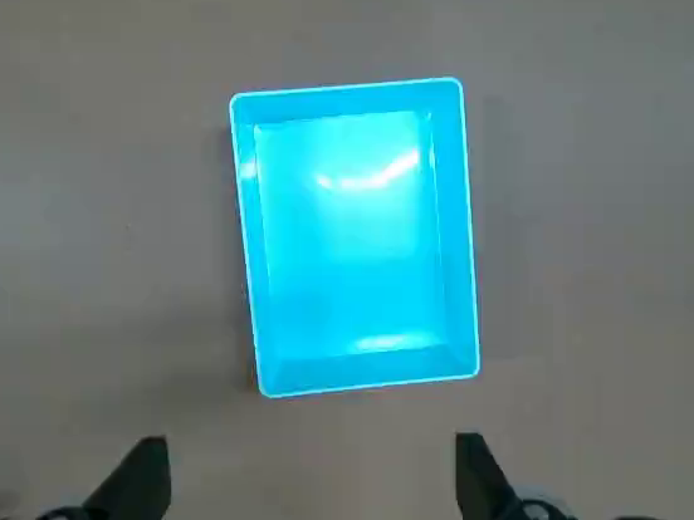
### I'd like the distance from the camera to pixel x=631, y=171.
62.8 cm

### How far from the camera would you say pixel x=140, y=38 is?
58.4 cm

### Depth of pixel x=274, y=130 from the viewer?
60.0 cm

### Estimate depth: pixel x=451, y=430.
64.1 cm

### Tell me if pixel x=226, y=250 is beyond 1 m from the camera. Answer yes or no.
no

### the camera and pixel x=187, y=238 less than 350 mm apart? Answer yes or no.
no

